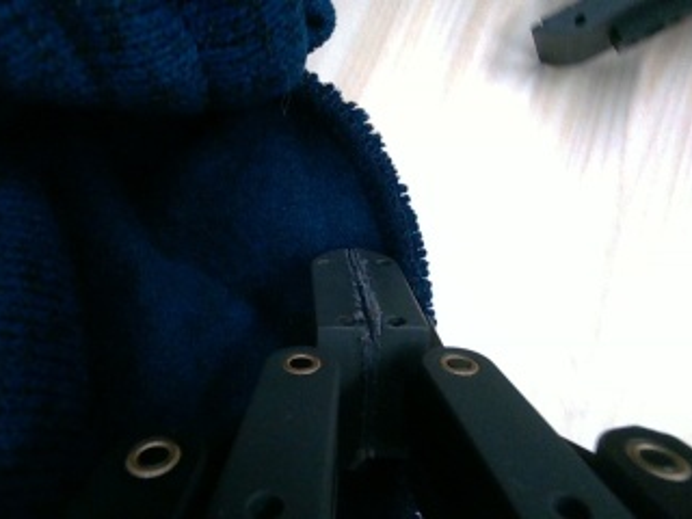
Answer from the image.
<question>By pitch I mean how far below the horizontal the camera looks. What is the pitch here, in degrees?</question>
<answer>69</answer>
